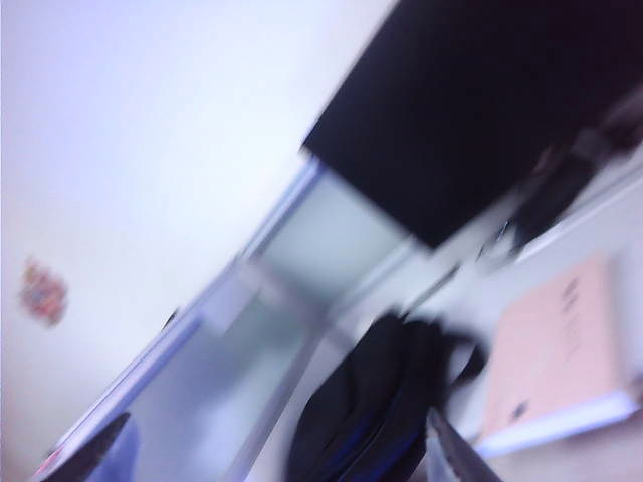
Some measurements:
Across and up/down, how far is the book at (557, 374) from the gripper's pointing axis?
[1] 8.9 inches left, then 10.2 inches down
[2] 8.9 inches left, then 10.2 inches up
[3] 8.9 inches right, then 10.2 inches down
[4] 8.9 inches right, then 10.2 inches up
[3] 8.9 inches right, then 10.2 inches down

